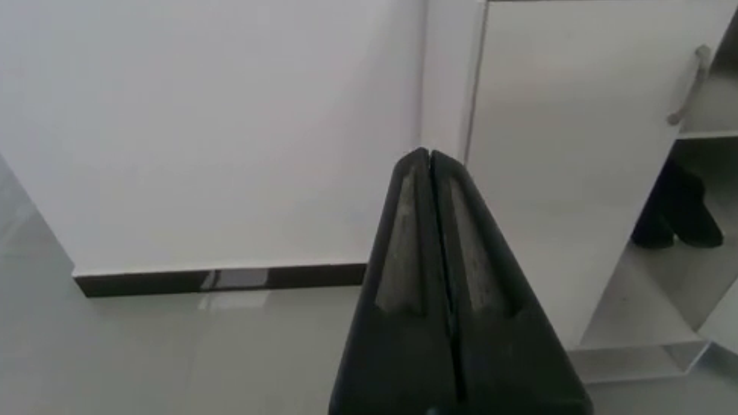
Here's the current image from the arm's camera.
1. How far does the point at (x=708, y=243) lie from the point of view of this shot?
0.678 m
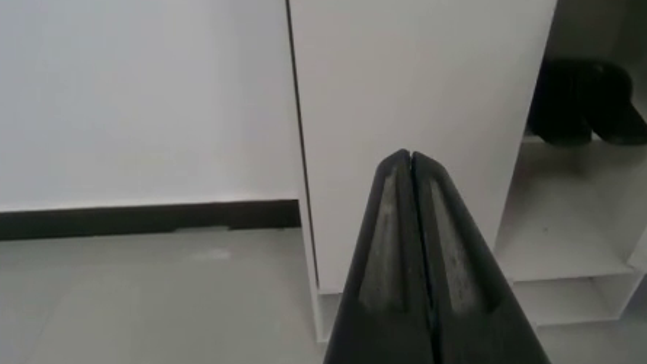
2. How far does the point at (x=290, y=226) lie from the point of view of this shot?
0.886 m
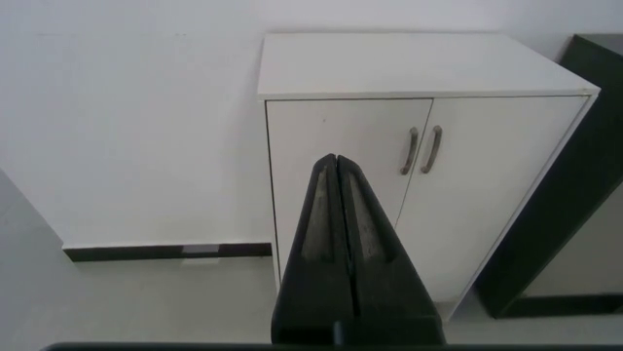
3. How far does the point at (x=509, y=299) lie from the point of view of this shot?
0.826 m
